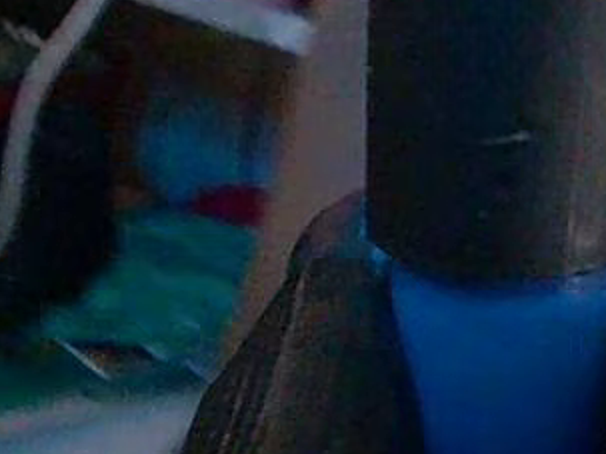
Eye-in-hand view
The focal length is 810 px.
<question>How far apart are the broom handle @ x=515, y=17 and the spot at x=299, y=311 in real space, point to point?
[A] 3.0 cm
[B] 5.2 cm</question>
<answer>A</answer>
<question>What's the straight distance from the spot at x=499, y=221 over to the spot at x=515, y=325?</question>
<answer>0.9 cm.</answer>
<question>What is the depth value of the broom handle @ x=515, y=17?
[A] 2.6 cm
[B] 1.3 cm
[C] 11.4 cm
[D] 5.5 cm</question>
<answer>D</answer>
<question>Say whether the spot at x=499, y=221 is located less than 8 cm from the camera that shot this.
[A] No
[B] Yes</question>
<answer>B</answer>
